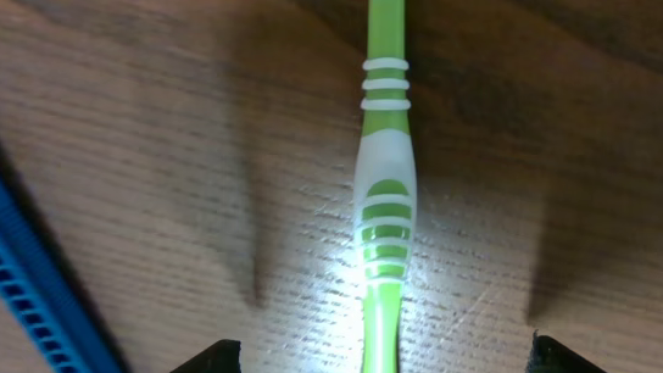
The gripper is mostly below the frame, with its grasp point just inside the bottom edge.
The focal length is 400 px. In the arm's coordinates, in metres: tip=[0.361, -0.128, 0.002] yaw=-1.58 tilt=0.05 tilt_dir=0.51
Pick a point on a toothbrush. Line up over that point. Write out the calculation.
Toothbrush: pixel (385, 177)
Spot straight below the gripper: (372, 350)
Offset right in the picture: about 0.003 m
Offset up in the picture: about 0.047 m
Picture right, in the arm's axes = (cos(yaw), sin(yaw)) = (cos(-1.58), sin(-1.58)) = (-0.009, -1.000)
Picture up, in the arm's axes = (-sin(yaw), cos(yaw)) = (1.000, -0.009)
Move = offset right * picture right + offset up * picture up = 0.003 * (-0.009, -1.000) + 0.047 * (1.000, -0.009) = (0.047, -0.003) m
Target = tip + move = (0.361, -0.128) + (0.047, -0.003) = (0.408, -0.131) m
Length of the move = sqrt(0.047^2 + (-0.003)^2) = 0.047 m
Lined up before the move (within 0.02 m)? 0.047 >= 0.02, so no
